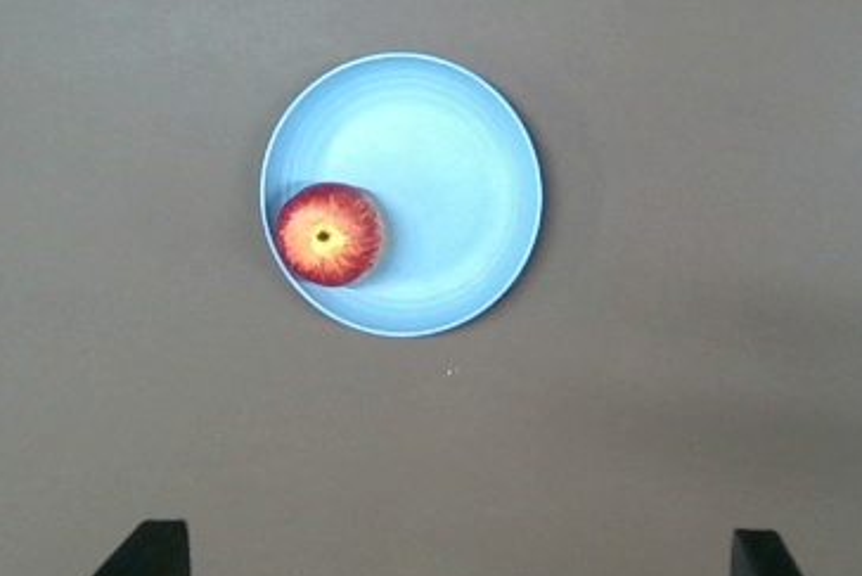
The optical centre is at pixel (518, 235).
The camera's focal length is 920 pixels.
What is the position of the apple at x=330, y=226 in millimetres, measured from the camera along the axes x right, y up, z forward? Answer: (-125, 6, 607)
